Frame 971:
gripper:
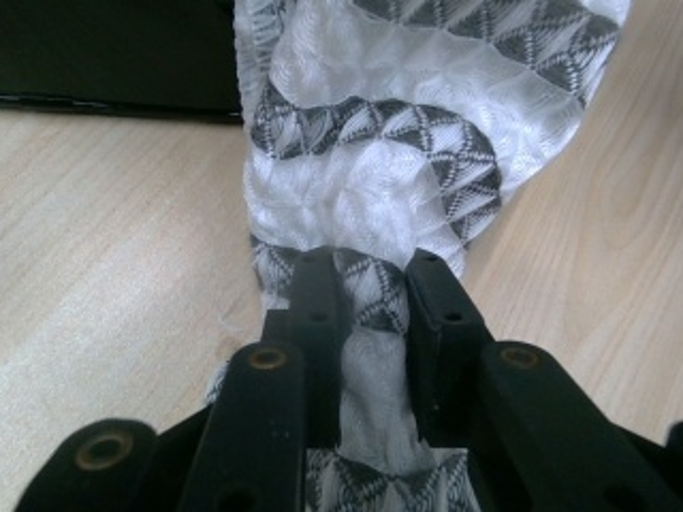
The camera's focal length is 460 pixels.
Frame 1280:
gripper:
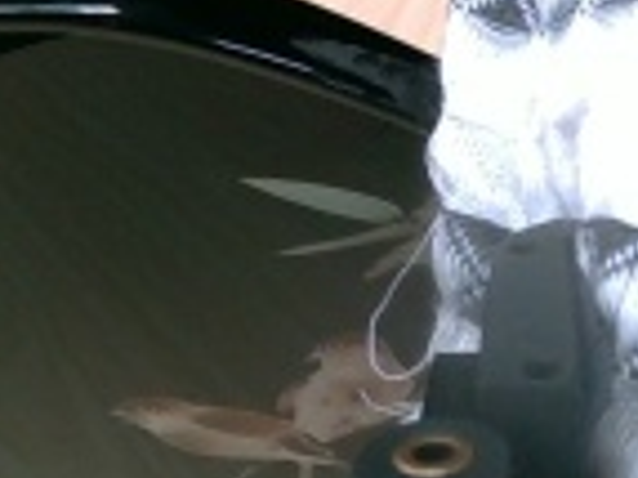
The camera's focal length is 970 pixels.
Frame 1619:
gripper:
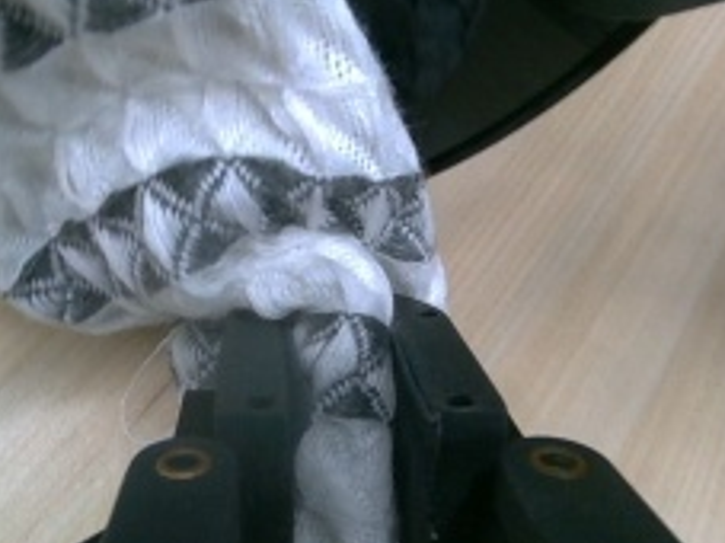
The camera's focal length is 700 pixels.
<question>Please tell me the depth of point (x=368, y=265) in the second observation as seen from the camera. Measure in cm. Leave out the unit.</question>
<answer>14.4</answer>
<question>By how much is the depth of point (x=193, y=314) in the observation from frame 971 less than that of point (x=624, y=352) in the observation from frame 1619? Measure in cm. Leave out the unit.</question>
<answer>5.2</answer>
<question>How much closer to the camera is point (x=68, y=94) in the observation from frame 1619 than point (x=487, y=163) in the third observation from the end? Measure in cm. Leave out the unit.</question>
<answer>2.7</answer>
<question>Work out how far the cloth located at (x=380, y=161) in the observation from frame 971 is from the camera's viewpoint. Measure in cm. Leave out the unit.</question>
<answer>9.1</answer>
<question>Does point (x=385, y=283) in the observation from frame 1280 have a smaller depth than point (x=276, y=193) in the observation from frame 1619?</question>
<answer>No.</answer>
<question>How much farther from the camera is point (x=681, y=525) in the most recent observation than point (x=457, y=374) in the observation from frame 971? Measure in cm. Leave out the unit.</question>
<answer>8.0</answer>
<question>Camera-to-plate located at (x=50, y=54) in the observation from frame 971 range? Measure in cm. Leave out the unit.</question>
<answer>10.1</answer>
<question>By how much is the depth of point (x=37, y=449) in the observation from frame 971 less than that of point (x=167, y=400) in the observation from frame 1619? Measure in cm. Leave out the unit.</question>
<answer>2.5</answer>
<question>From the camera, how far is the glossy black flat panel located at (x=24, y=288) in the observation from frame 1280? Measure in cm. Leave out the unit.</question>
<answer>14.9</answer>
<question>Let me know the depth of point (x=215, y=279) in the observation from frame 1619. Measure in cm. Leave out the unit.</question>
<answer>7.5</answer>
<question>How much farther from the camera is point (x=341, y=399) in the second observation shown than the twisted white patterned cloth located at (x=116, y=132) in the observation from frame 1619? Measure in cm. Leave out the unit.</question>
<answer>10.2</answer>
